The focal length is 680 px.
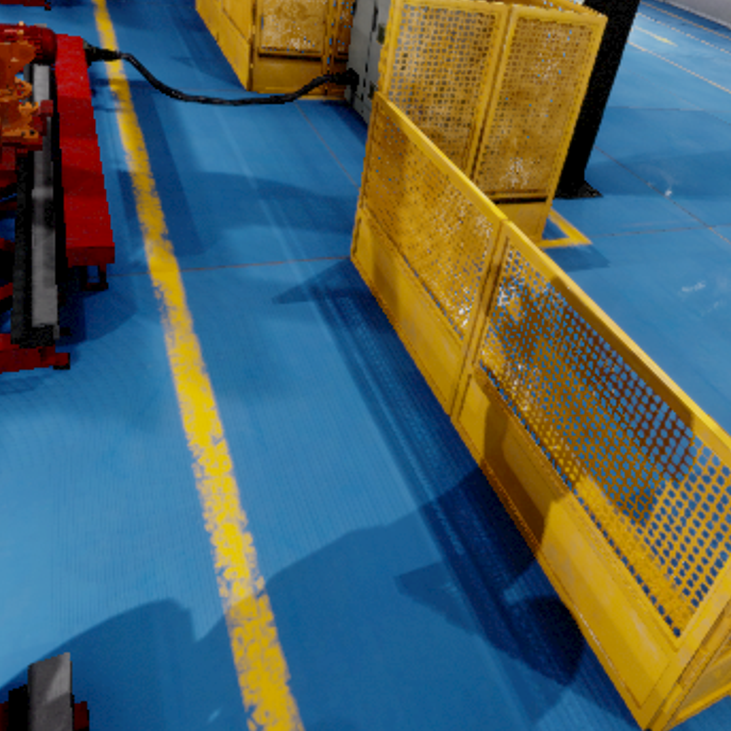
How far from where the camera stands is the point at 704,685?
124 inches

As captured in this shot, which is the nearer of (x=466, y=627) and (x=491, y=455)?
(x=466, y=627)

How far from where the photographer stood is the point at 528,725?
3216 millimetres

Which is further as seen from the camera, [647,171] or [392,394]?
[647,171]

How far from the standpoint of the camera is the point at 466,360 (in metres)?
4.26

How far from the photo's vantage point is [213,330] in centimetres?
498

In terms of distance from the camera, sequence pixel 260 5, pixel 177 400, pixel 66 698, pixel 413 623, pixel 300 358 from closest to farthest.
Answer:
pixel 66 698 < pixel 413 623 < pixel 177 400 < pixel 300 358 < pixel 260 5

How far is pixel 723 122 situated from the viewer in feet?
36.4

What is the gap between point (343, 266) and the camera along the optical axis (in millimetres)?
5796

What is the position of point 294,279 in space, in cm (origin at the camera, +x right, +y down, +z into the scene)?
(-54, -73, 557)

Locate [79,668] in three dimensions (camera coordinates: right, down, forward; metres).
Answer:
(-1.12, 1.18, 3.28)

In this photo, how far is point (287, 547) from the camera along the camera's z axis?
3771 millimetres

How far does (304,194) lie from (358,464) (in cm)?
340

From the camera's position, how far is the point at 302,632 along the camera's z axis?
3.45 metres

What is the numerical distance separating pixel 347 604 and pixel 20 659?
4.38 feet

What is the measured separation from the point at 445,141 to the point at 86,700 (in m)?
4.57

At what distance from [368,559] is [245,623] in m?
0.65

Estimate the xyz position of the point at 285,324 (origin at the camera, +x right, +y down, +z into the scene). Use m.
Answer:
(-0.54, -0.34, 5.12)

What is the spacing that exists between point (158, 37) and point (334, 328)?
7.06 metres

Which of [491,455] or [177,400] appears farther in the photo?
[177,400]

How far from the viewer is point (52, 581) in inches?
140

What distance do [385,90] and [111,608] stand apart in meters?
3.67

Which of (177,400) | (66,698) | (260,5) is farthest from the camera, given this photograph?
(260,5)
